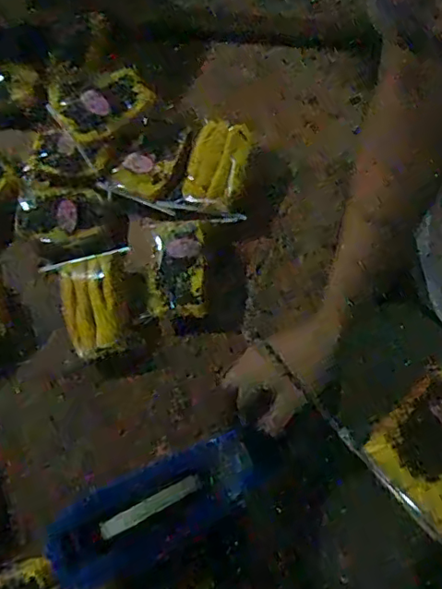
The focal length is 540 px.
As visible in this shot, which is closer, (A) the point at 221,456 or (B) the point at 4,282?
(A) the point at 221,456

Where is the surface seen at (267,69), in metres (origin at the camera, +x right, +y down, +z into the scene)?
(0.057, -0.289, 0.661)

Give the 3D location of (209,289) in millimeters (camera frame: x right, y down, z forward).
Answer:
(-10, -8, 610)

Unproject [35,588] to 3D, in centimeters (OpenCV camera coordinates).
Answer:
(-15.5, 25.0, 56.1)

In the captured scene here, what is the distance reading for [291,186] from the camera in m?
0.628

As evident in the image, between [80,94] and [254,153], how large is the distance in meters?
0.209

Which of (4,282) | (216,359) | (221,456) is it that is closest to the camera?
(221,456)

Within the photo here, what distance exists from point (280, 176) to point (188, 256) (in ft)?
0.468

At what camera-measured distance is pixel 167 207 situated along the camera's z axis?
0.637 metres

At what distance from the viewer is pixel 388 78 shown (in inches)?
24.97

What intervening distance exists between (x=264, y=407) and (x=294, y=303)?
0.458ft

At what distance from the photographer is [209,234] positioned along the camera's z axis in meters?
0.616

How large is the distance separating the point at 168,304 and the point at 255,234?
122mm

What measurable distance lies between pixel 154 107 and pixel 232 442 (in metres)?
0.380

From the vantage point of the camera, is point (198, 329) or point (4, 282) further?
point (4, 282)

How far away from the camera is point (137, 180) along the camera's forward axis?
638 mm

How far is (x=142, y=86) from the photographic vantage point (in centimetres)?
63.3

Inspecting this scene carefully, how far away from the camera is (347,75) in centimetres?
64.6

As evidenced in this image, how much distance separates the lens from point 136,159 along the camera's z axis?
0.641 metres

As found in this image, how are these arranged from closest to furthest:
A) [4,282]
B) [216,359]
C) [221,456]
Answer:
[221,456] < [216,359] < [4,282]

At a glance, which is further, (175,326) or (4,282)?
(4,282)

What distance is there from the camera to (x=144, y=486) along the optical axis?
520mm

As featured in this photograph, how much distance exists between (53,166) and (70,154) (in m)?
0.029
